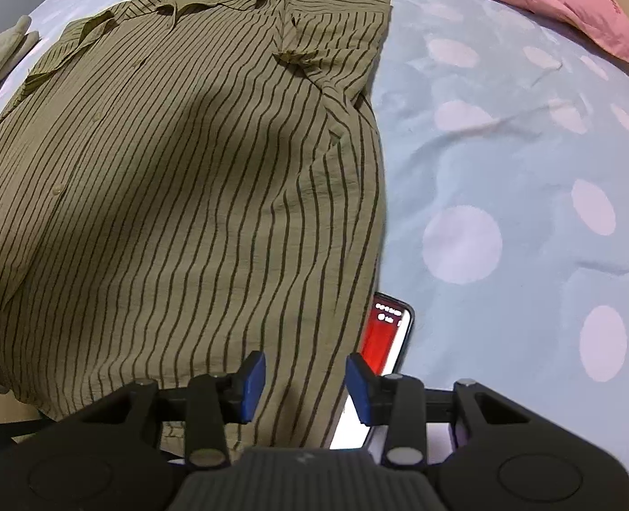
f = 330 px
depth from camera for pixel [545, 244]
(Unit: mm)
About 236 mm.
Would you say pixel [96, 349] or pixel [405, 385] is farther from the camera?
Pixel [96, 349].
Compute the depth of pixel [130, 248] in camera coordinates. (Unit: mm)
About 231 mm.
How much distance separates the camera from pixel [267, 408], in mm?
About 182 mm.
